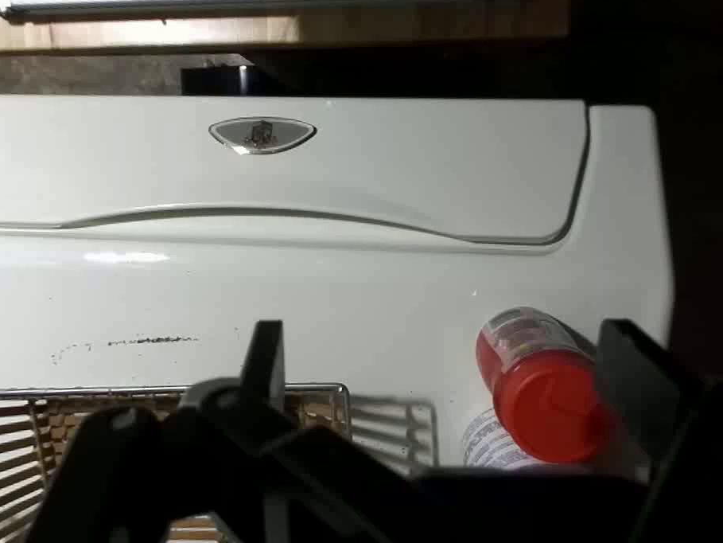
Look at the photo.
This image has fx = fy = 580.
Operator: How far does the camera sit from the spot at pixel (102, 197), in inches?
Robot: 20.0in
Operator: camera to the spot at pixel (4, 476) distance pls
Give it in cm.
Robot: 51.2cm
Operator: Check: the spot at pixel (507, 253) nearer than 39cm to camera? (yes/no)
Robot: no
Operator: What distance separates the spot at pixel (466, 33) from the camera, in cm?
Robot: 54.1cm
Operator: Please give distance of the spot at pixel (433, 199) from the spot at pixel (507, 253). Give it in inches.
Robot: 3.0in
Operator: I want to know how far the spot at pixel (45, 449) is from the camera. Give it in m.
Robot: 0.530m
